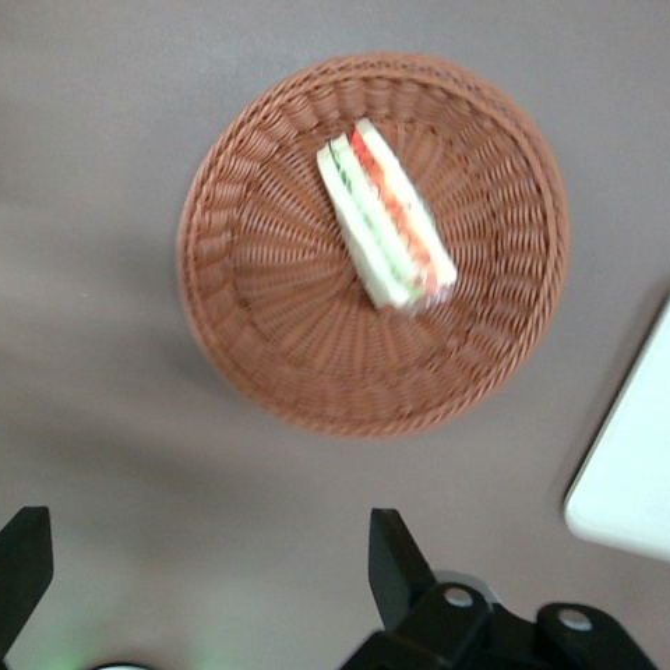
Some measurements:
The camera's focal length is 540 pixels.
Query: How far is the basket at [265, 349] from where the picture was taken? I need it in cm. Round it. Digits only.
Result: 47
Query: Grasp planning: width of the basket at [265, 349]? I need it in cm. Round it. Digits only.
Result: 29
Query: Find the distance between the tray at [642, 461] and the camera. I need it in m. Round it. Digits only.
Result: 0.51
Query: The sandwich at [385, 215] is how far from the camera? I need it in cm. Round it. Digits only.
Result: 36
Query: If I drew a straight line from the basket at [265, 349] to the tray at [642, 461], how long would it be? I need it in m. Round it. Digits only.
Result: 0.37
